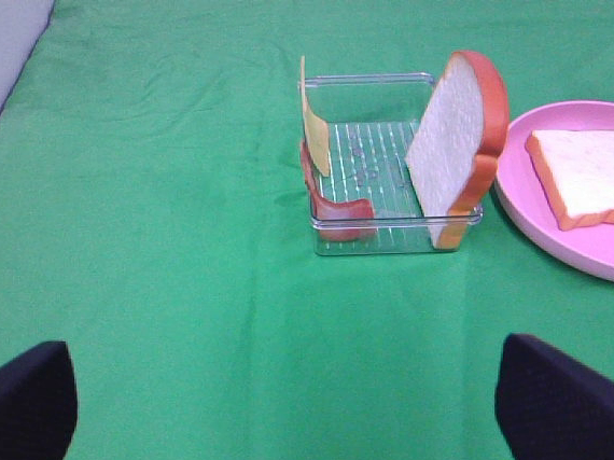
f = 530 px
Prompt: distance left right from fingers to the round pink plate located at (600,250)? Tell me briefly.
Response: Around 0.264 metres right.

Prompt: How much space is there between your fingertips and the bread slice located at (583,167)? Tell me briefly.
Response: The bread slice located at (583,167) is 0.442 metres away.

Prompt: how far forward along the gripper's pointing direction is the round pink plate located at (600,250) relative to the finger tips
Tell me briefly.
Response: It's 0.303 metres.

